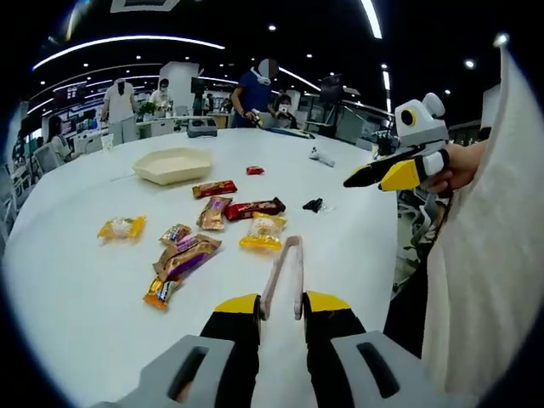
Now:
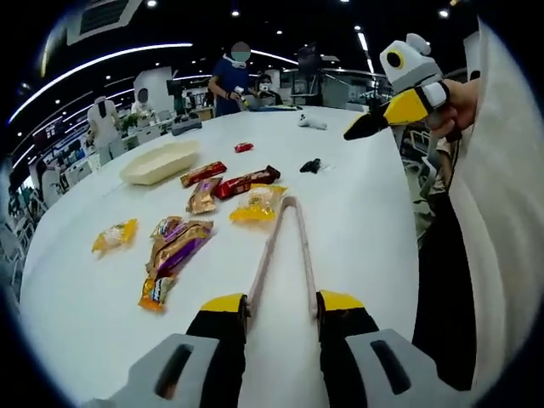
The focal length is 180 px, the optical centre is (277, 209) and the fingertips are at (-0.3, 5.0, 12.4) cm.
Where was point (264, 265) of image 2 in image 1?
[272, 283]
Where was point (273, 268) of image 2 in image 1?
[275, 294]
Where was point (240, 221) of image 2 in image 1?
[247, 246]
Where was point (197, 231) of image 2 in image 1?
[206, 247]
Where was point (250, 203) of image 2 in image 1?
[259, 233]
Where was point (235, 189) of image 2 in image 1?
[243, 213]
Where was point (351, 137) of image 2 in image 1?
[350, 185]
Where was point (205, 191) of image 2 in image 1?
[216, 210]
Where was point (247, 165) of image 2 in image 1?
[256, 191]
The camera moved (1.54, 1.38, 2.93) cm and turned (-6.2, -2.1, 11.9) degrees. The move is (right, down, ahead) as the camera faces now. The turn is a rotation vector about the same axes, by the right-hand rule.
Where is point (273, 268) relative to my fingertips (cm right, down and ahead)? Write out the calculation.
Same point in image 1: (275, 294)
Lens distortion: too large to triangulate
Depth ≈ 14.5 cm
Right of the camera = (x - centre x) × depth / focal length = (273 - 277) × 14.5 / 180 = -0.3 cm
Down from the camera = (y - centre y) × depth / focal length = (268 - 209) × 14.5 / 180 = 4.8 cm
Offset = (right, down, depth) - fingertips = (-0.3, 4.8, 14.5) - (-0.3, 5.0, 12.4) = (0.0, -0.2, 2.1) cm
Between the fingers? no
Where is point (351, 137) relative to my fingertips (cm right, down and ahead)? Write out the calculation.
Same point in image 1: (350, 185)
Lens distortion: too large to triangulate
Depth ≈ 17.8 cm
Right of the camera ≈ 8.3 cm
Down from the camera ≈ -8.1 cm
Offset = (right, down, depth) - fingertips = (8.3, -8.1, 17.8) - (-0.3, 5.0, 12.4) = (8.6, -13.1, 5.4) cm
Between the fingers? no
